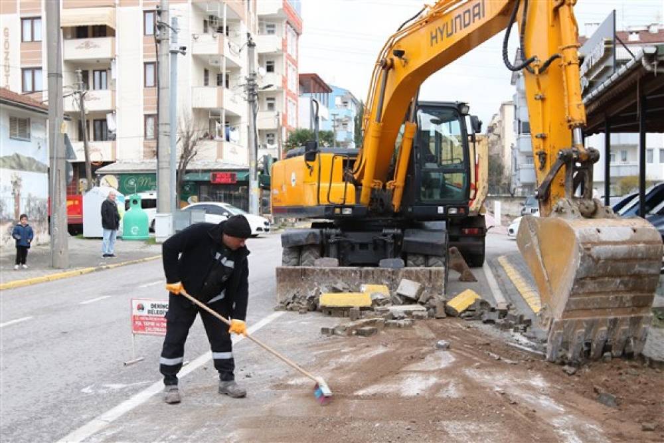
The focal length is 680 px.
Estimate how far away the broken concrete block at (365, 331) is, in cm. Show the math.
Opposite edges: (355, 331), (377, 331)
Physical size ≈ 25.9 cm
Apparent size = 377 - 355 = 22 px
Depth = focal length × physical size / apparent size = 680 × 25.9 / 22 = 800.5 cm
